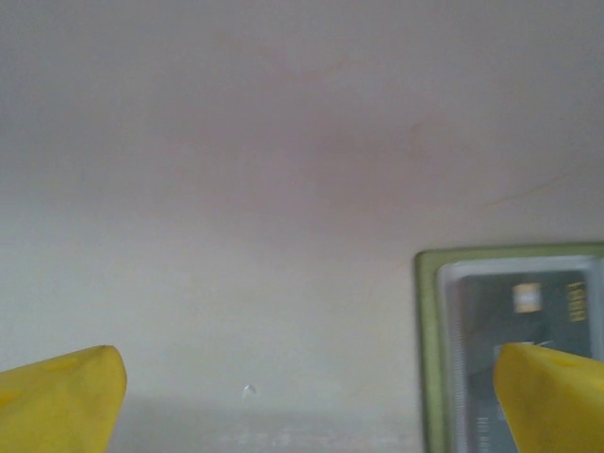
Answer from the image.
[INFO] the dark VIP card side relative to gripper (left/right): Right.
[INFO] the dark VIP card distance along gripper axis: 53 millimetres.
